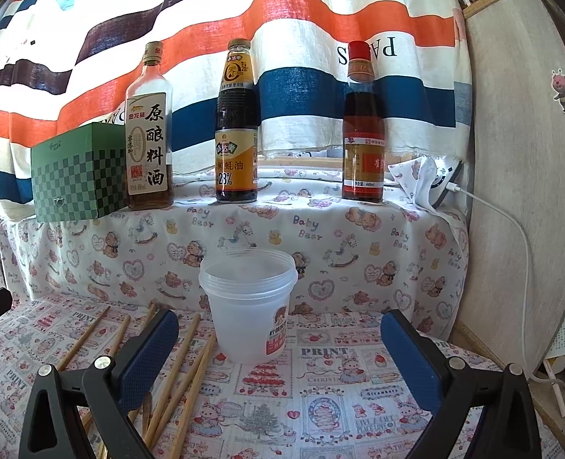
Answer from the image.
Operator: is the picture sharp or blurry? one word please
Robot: sharp
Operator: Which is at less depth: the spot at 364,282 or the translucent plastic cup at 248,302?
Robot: the translucent plastic cup at 248,302
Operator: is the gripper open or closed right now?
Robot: it's wide open
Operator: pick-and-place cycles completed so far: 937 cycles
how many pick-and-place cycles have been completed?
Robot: 937 cycles
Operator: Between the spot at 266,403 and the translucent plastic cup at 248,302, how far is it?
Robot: 9.6 centimetres
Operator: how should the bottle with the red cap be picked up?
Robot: grip the body firmly, keep it upright
